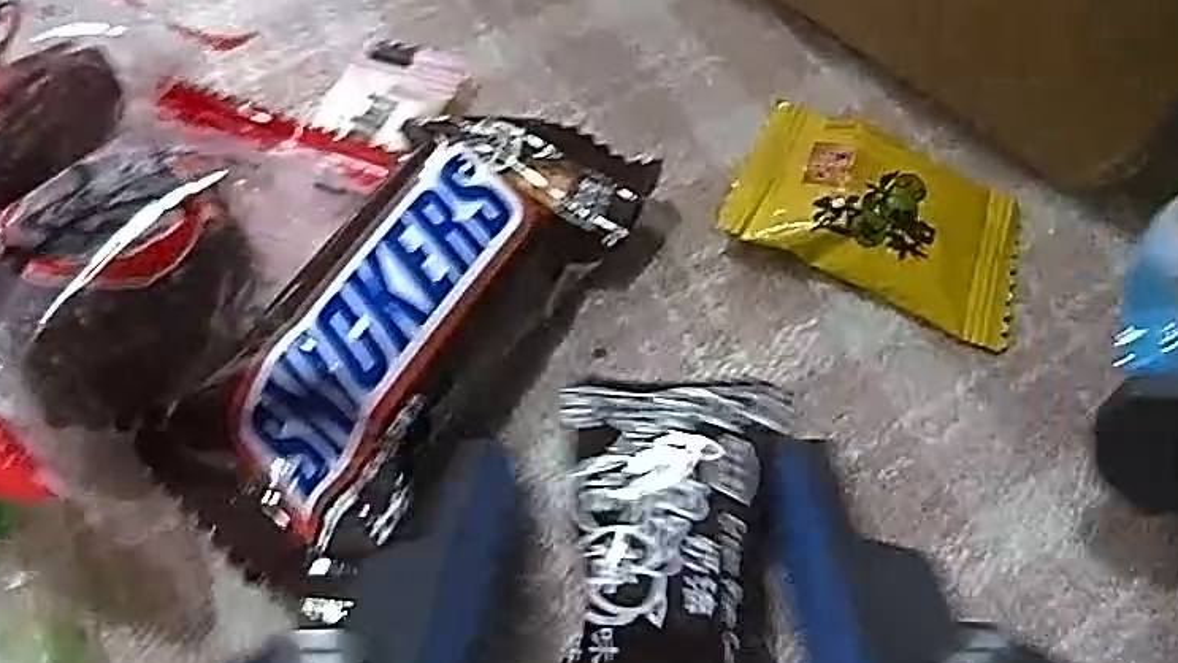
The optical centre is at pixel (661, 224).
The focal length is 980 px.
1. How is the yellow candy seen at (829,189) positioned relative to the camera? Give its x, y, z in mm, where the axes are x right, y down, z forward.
[26, -4, 141]
